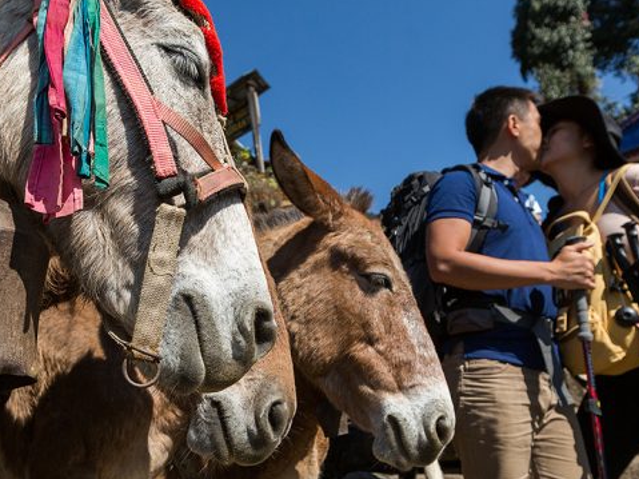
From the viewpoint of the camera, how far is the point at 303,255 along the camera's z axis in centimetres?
376

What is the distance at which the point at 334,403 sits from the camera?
11.1 ft

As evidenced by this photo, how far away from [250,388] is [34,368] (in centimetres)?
109

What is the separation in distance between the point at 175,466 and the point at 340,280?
1622 mm

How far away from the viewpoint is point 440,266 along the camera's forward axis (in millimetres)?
2868

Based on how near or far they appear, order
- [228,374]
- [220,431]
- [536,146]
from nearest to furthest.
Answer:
[228,374], [220,431], [536,146]

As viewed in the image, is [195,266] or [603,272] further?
[603,272]

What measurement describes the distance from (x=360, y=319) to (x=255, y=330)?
1995mm

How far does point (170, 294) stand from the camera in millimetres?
1309

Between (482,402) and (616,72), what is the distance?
25.7 m

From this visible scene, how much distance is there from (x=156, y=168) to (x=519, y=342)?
202 centimetres

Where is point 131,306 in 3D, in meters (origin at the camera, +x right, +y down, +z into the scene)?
(-0.39, 0.14, 1.32)

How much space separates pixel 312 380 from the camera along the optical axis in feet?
11.6

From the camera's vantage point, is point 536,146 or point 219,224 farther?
point 536,146

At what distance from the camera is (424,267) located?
3534 millimetres

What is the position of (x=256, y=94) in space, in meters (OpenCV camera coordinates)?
(-1.29, -2.81, 13.27)

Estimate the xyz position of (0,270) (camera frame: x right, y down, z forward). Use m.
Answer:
(-0.64, 0.06, 1.27)

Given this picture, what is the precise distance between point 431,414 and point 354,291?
81cm

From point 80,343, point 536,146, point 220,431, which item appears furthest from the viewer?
point 536,146

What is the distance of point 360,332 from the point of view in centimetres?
330

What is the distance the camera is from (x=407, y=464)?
2.93m

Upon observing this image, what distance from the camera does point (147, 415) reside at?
2770 mm

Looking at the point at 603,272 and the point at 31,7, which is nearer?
the point at 31,7
